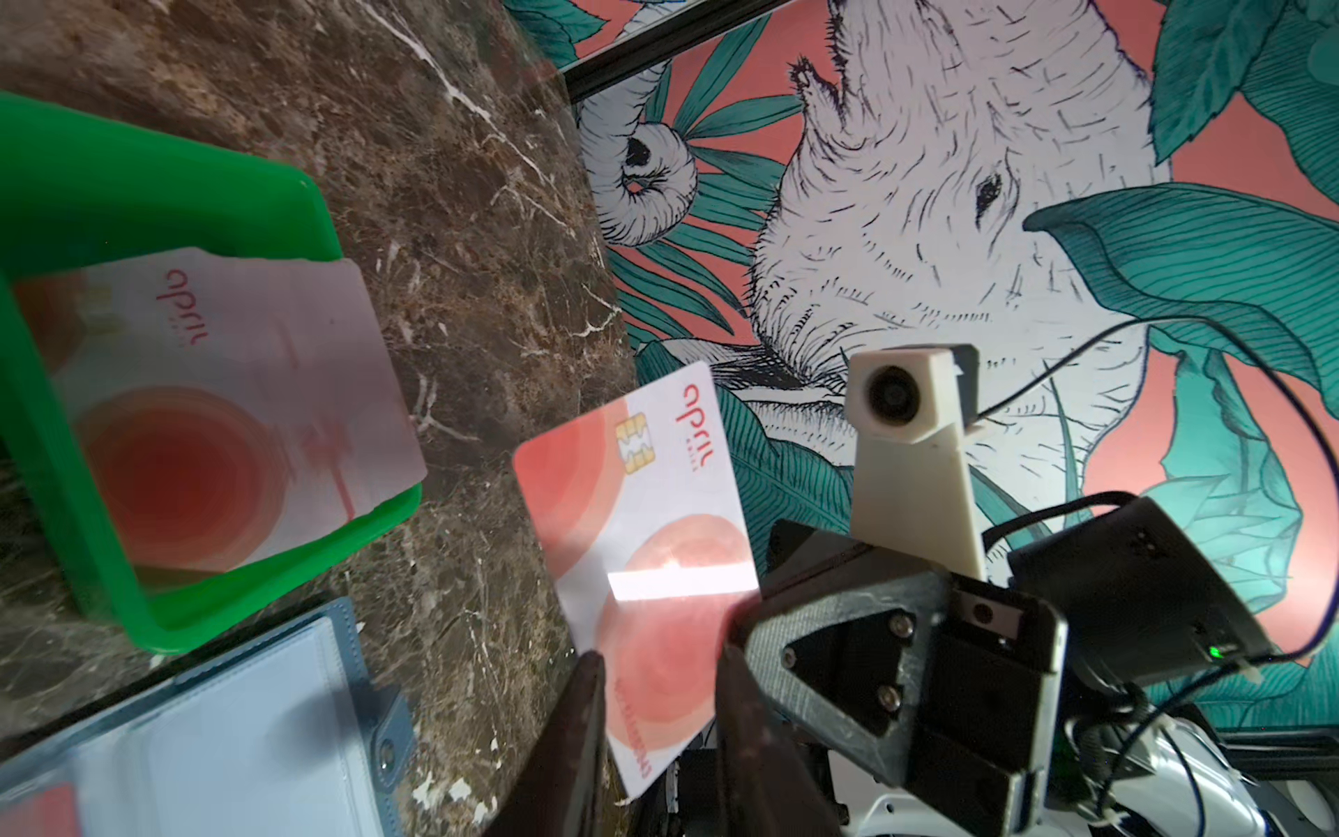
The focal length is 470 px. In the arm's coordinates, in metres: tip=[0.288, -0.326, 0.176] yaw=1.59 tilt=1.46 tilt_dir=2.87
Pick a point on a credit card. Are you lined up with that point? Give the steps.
Credit card: at (637, 522)
Going straight down, the gripper lands at: (632, 675)
Error right in the image ≈ -0.019 m
Error up in the image ≈ 0.021 m
Image right, in the arm's axes = (cos(yaw), sin(yaw)) = (cos(1.59), sin(1.59)) = (-0.019, 1.000)
Image up, in the arm's axes = (-sin(yaw), cos(yaw)) = (-1.000, -0.019)
Move = error right * image right + error up * image up = -0.019 * (-0.019, 1.000) + 0.021 * (-1.000, -0.019) = (-0.021, -0.019) m
New position = tip + move = (0.288, -0.326) + (-0.021, -0.019) = (0.267, -0.345) m
Distance to move = sqrt((-0.021)^2 + (-0.019)^2) = 0.028 m
Lined up (within 0.02 m)? 0.028 >= 0.02, so no
